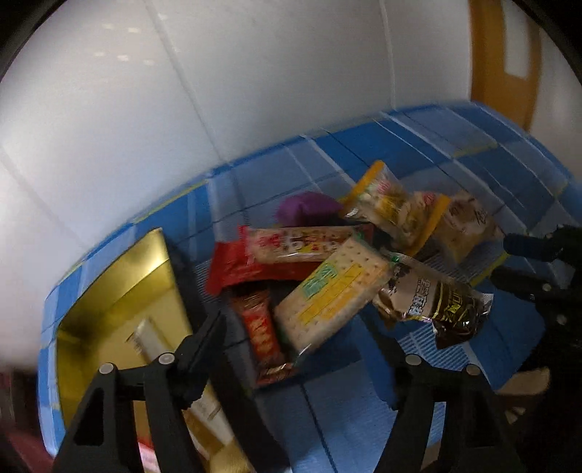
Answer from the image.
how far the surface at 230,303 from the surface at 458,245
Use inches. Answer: 8.9 in
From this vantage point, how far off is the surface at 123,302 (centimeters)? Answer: 24.8 cm
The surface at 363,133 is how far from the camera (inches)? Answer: 12.6 in
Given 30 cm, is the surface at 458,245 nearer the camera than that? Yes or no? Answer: Yes
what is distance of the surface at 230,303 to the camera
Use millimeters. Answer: 208 mm
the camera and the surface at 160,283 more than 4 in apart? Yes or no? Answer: Yes
